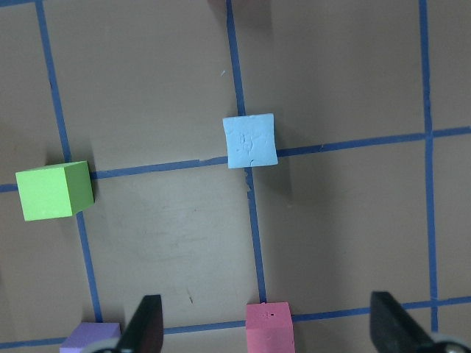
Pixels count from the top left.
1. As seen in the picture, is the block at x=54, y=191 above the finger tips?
yes
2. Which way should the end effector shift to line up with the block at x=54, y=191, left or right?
left
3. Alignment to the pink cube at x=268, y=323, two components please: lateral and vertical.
right: 2.6 cm / down: 16.1 cm
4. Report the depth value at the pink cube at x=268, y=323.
44.1 cm
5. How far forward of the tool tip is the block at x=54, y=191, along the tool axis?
24.8 cm
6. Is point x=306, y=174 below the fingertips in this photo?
no
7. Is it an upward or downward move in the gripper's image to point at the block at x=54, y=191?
up
